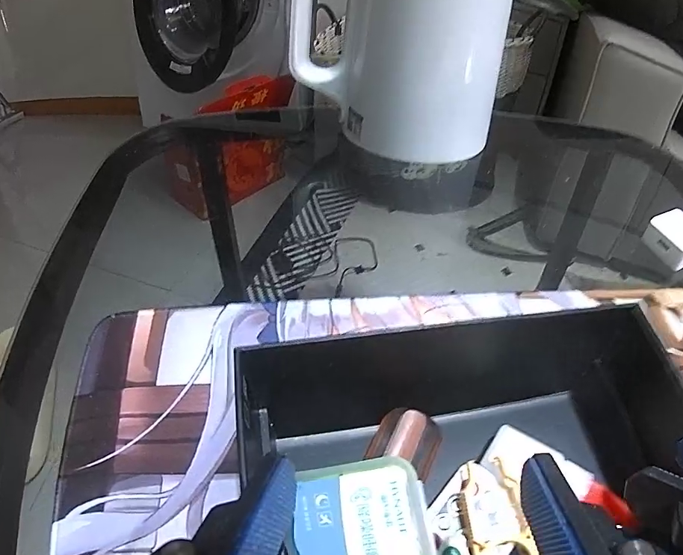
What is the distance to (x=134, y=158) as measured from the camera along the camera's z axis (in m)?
0.433

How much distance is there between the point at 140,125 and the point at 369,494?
1.647m

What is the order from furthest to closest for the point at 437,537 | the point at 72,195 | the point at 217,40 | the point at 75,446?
the point at 72,195 → the point at 217,40 → the point at 75,446 → the point at 437,537

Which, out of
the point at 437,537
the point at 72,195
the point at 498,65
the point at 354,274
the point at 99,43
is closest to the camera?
the point at 437,537

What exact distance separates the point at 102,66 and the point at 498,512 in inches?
72.81

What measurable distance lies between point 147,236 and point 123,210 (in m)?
0.060

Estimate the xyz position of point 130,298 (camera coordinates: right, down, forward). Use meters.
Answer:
(-0.150, 0.010, 0.301)

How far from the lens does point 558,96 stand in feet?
3.271

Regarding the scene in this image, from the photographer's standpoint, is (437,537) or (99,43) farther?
(99,43)

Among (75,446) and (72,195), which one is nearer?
(75,446)

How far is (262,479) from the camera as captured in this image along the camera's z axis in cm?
10.2

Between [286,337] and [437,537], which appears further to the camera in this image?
[286,337]

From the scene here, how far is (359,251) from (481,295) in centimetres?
8.7

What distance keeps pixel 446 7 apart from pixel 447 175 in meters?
0.148

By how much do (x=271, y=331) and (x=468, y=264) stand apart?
5.50 inches

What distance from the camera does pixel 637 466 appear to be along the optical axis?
0.545ft

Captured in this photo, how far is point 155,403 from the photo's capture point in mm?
221

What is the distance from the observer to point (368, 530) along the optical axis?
14.1 centimetres

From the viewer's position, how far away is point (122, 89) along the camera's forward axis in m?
1.488

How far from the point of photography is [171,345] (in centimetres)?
24.9

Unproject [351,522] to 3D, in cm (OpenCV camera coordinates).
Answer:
(0.2, 8.4, 14.3)

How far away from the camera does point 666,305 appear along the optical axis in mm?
274

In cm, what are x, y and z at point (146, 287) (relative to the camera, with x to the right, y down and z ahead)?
(-13.9, 0.3, 30.6)
